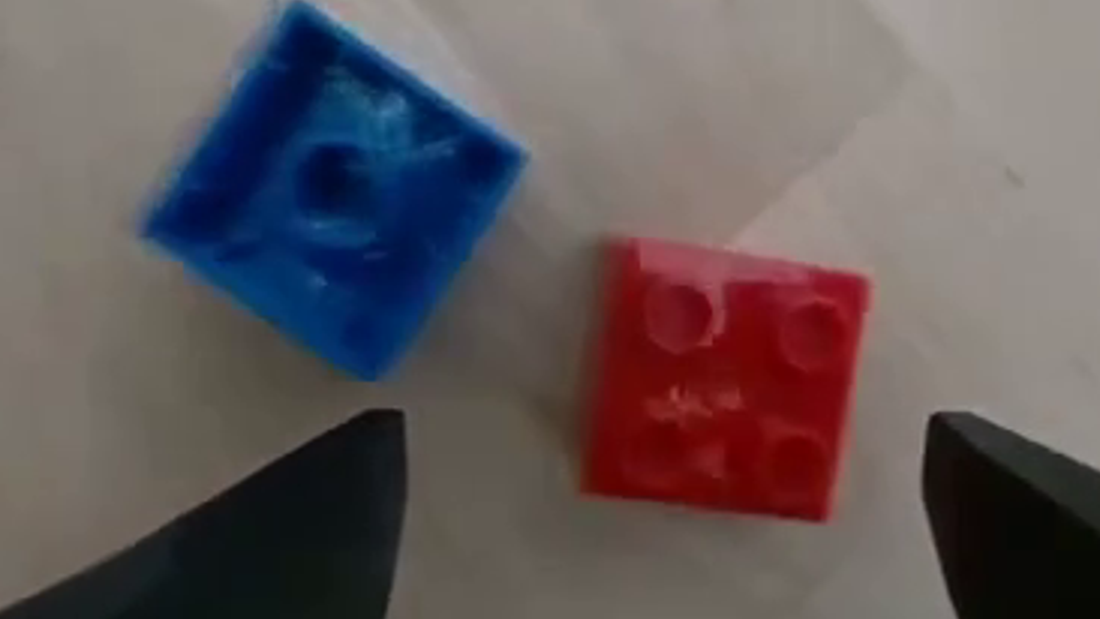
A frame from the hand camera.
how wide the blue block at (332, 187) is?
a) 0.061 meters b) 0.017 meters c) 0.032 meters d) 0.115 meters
c
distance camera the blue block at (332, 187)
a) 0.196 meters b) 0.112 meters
b
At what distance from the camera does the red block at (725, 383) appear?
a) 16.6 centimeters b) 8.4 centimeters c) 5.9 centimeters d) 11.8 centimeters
d
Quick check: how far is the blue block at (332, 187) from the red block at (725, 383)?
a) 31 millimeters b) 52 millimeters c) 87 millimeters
b
